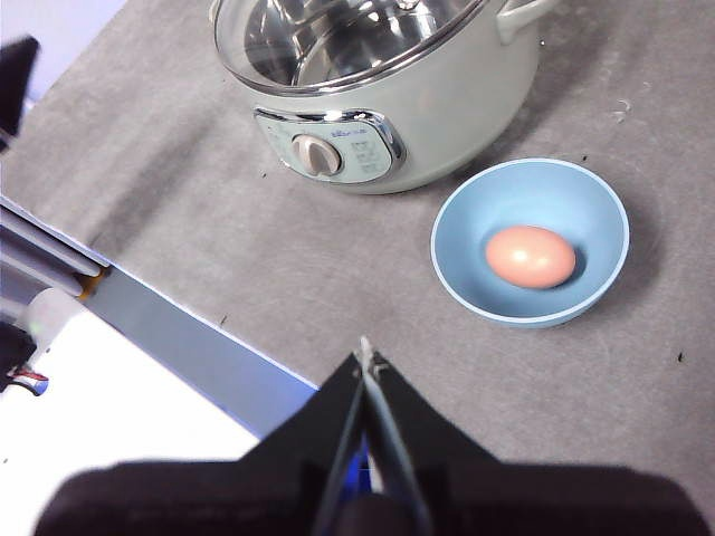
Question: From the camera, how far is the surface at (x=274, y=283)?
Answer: Somewhere near 445 millimeters.

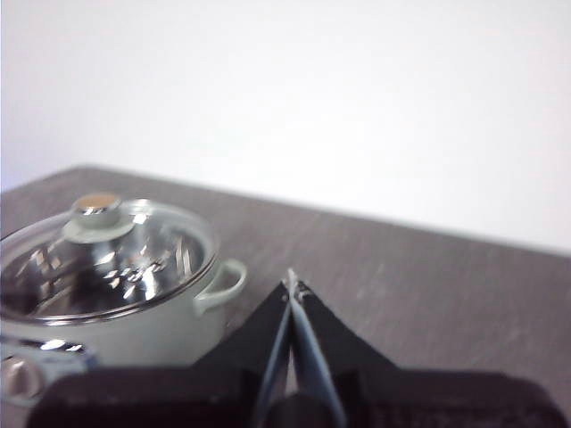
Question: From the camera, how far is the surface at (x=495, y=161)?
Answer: Somewhere near 725 millimeters.

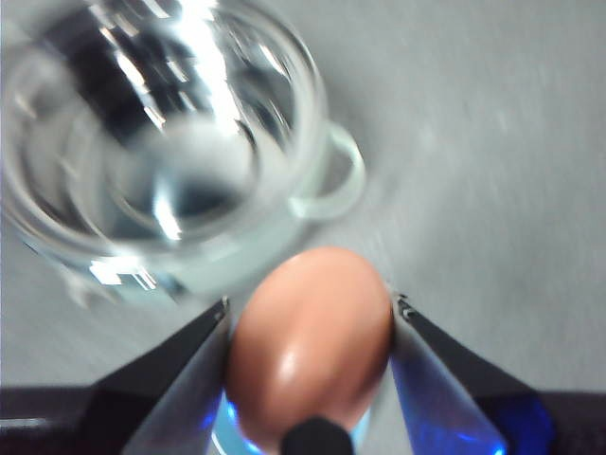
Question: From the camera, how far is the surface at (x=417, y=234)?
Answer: Somewhere near 420 millimeters.

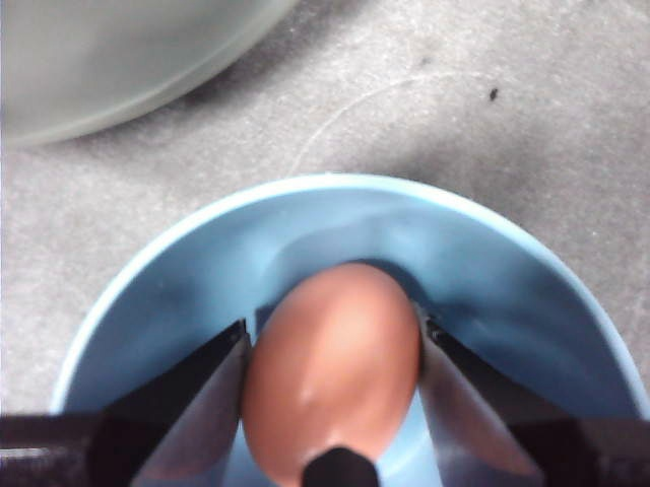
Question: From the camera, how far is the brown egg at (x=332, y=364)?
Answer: Somewhere near 102 millimeters.

